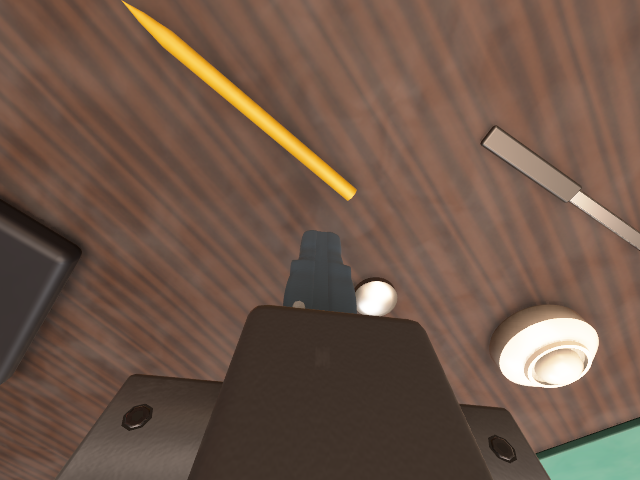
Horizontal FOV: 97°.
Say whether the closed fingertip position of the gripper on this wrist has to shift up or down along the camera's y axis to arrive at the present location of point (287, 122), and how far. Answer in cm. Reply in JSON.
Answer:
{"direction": "up", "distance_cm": 7.8}

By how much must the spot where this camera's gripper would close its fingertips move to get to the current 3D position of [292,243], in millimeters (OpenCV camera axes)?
(-21, 0, 51)

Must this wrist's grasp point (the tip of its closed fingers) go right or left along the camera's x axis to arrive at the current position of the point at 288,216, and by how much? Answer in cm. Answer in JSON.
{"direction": "left", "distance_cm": 2.3}

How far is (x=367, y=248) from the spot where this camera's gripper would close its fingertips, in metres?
0.063

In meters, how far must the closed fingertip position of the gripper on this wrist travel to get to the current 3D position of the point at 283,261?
0.066

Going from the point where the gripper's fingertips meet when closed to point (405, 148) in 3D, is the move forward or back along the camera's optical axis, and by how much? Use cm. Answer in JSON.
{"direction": "forward", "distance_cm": 2.0}

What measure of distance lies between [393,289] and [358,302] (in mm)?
30

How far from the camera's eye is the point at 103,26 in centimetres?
16.3

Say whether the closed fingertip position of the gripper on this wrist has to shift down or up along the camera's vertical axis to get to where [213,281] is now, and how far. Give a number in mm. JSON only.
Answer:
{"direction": "down", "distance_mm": 32}

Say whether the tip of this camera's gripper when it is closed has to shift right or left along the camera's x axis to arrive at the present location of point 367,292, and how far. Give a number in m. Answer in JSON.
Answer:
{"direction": "right", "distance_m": 0.038}

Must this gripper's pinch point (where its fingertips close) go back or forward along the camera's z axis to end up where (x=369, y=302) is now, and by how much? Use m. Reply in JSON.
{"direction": "forward", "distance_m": 0.062}

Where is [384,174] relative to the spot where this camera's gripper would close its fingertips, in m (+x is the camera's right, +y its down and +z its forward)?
(0.044, -0.047, 0.027)

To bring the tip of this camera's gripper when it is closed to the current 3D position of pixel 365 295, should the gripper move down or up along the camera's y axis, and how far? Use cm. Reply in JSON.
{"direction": "down", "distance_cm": 4.2}

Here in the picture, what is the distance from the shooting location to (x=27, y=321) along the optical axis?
0.755ft

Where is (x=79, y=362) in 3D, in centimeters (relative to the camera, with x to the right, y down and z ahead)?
(-23.5, 12.0, 27.9)

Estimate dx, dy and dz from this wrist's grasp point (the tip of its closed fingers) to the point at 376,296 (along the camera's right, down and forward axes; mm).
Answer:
(45, 43, 60)

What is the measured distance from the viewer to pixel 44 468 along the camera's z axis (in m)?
0.361

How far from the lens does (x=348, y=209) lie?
20.7 centimetres

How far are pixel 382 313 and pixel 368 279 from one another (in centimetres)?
3.2
